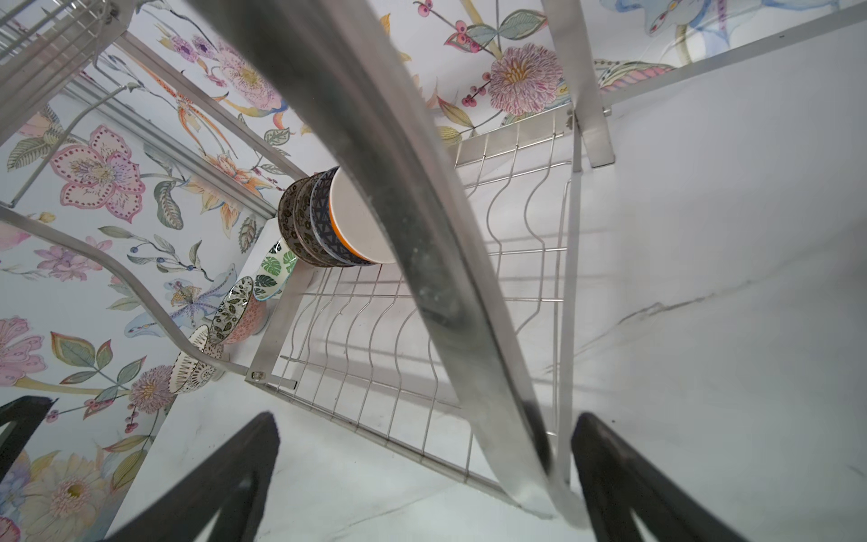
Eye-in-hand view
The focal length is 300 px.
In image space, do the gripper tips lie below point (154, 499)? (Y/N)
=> N.
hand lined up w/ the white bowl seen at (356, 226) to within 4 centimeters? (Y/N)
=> N.
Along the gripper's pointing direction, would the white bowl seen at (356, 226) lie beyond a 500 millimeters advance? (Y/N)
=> N.
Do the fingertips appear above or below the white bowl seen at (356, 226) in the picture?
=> Below.
